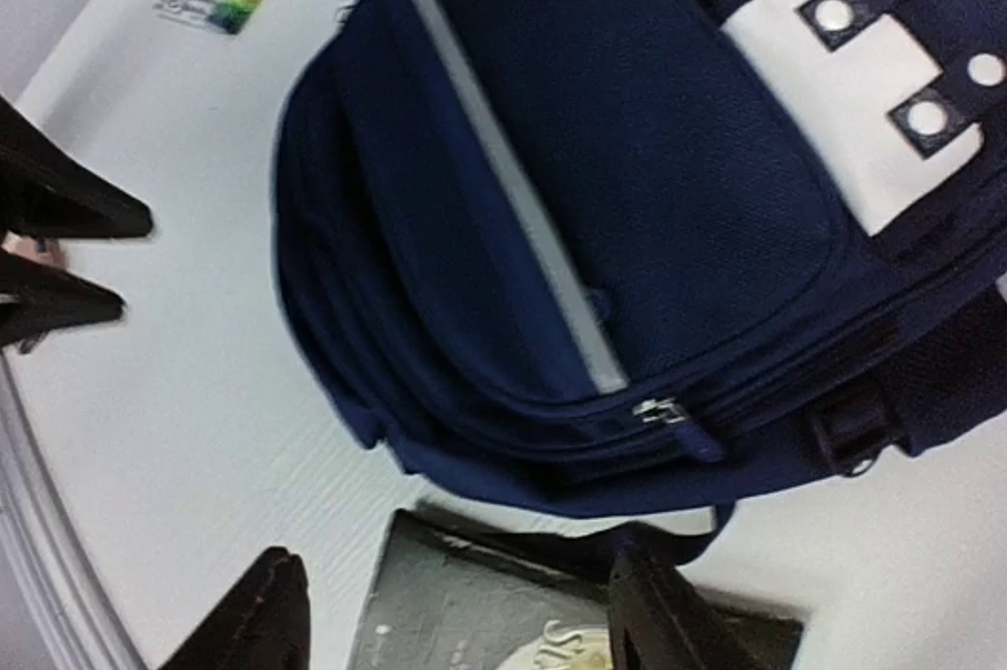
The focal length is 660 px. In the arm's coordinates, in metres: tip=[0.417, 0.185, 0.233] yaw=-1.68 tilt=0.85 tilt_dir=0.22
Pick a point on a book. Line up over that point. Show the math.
Book: pixel (465, 619)
Spot straight below the gripper: (616, 502)
Gap right in the image ≈ -0.086 m
Gap up in the image ≈ -0.067 m
Image right, in the arm's axes = (cos(yaw), sin(yaw)) = (cos(-1.68), sin(-1.68)) = (-0.109, -0.994)
Image up, in the arm's axes = (-sin(yaw), cos(yaw)) = (0.994, -0.109)
Move = gap right · image right + gap up · image up = -0.086 · (-0.109, -0.994) + (-0.067) · (0.994, -0.109) = (-0.057, 0.093) m
New position = tip + move = (0.417, 0.185) + (-0.057, 0.093) = (0.360, 0.278) m
Distance to move = √((-0.057)² + 0.093²) = 0.109 m
Lined up to begin with (within 0.02 m)? 0.109 ≥ 0.02, so no
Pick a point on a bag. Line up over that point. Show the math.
Bag: pixel (684, 177)
Spot straight below the gripper: (616, 502)
Gap right in the image ≈ 0.037 m
Gap up in the image ≈ 0.115 m
Image right, in the arm's axes = (cos(yaw), sin(yaw)) = (cos(-1.68), sin(-1.68)) = (-0.109, -0.994)
Image up, in the arm's axes = (-sin(yaw), cos(yaw)) = (0.994, -0.109)
Move = gap right · image right + gap up · image up = 0.037 · (-0.109, -0.994) + 0.115 · (0.994, -0.109) = (0.110, -0.049) m
New position = tip + move = (0.417, 0.185) + (0.110, -0.049) = (0.527, 0.136) m
Distance to move = √(0.110² + (-0.049)²) = 0.120 m
Lined up to begin with (within 0.02 m)? 0.120 ≥ 0.02, so no
